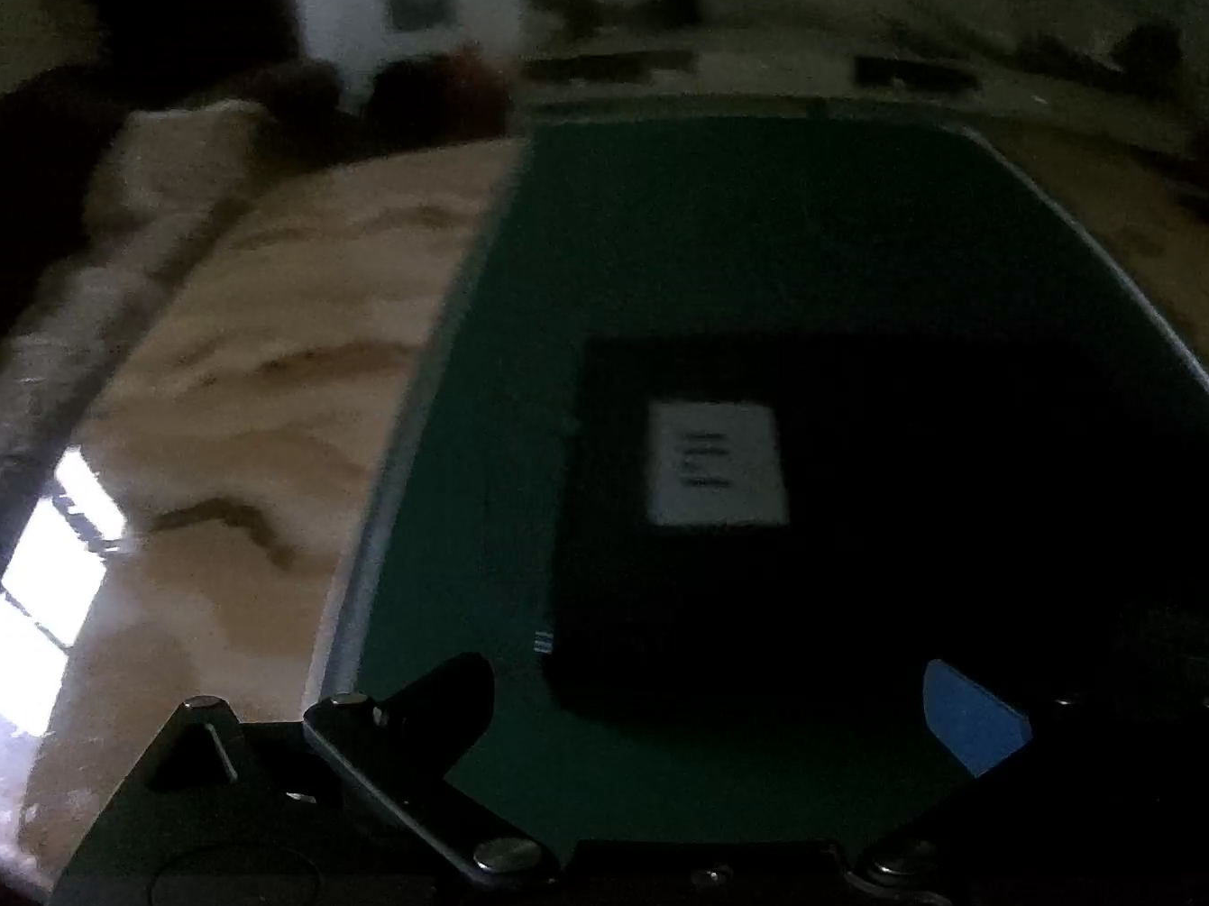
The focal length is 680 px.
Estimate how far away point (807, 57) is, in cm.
160.0
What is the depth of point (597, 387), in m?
0.288
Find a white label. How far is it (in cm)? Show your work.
Pixel: (713, 455)
Edge pixels: (650, 464), (779, 464)
Size in the image = 779 - 650 = 129 px
True size ~ 4.9 cm
Depth = focal length * true size / size in the image = 680 * 4.9 / 129 = 25.8 cm
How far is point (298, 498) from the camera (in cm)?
33.3
